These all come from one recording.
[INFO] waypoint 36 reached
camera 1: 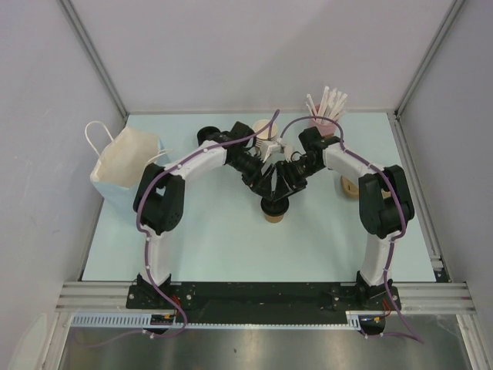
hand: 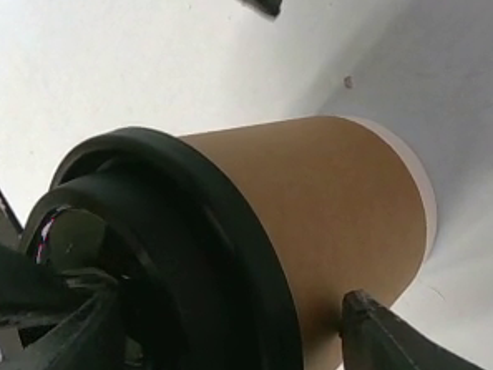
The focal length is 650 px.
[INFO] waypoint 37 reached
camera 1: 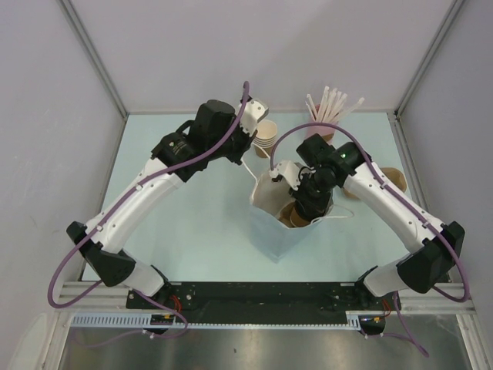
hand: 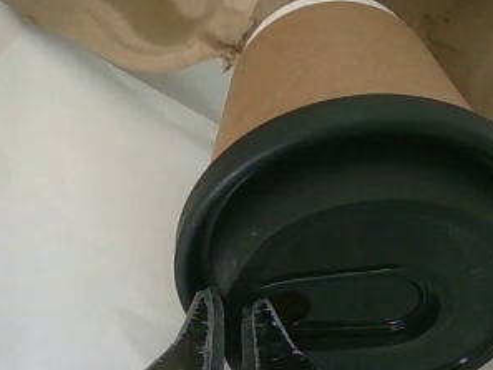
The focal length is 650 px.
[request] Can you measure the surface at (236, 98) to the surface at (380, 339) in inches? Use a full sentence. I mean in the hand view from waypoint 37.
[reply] The distance from the surface at (236, 98) to the surface at (380, 339) is 3.0 inches.
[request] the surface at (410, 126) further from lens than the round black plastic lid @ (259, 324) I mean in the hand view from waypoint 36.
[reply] Yes
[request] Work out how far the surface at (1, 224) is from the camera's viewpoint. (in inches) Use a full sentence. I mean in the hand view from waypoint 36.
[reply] The range from the camera to the surface at (1, 224) is 16.5 inches.
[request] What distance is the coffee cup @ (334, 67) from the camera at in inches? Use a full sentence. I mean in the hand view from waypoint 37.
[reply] The range from the camera to the coffee cup @ (334, 67) is 6.2 inches.
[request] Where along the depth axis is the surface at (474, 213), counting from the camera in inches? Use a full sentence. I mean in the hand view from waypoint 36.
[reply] Measured from the camera, the surface at (474, 213) is 7.6 inches away.
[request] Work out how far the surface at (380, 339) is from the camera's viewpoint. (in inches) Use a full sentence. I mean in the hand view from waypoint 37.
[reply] The camera is separated from the surface at (380, 339) by 6.0 inches.
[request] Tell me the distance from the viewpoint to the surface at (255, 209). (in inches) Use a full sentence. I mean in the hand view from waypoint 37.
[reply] The range from the camera to the surface at (255, 209) is 5.5 inches.
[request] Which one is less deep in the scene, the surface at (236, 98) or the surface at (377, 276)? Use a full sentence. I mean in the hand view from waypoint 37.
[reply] Between the surface at (236, 98) and the surface at (377, 276), the one that comes first in depth is the surface at (377, 276).
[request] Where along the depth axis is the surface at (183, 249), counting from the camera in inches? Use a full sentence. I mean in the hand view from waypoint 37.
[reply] From the lens, the surface at (183, 249) is about 5.9 inches away.
